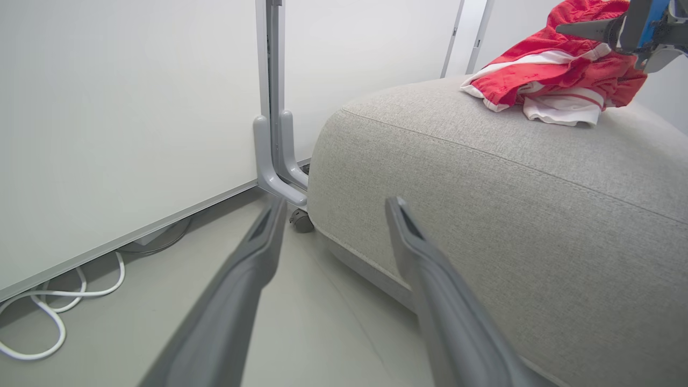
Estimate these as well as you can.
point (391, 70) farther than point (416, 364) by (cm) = 57.2
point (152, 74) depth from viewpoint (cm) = 40.8
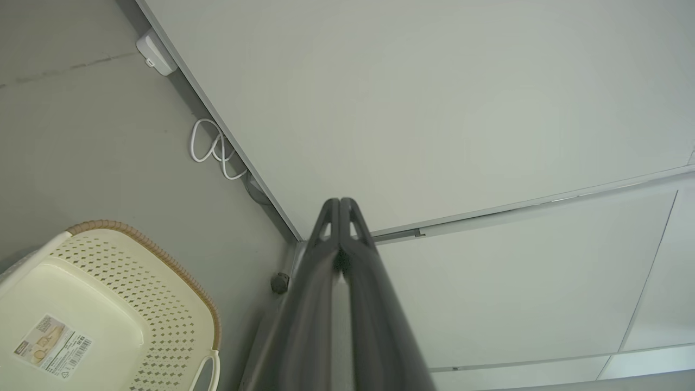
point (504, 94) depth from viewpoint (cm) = 60.4
